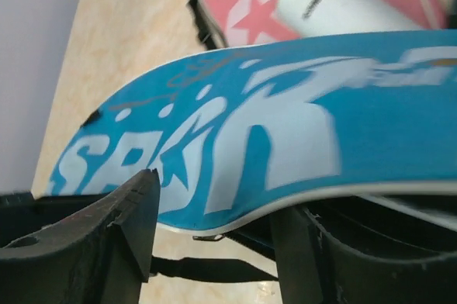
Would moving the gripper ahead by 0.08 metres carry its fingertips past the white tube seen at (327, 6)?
no
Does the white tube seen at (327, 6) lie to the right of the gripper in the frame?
yes
